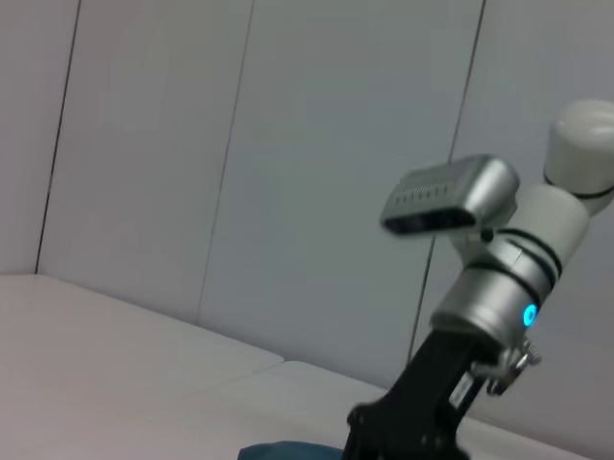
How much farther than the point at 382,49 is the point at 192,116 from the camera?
14.9 cm
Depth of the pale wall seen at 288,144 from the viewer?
97.3 cm
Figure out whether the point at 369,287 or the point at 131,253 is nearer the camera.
the point at 369,287
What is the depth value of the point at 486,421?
82.3 cm
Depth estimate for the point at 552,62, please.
80.1 cm
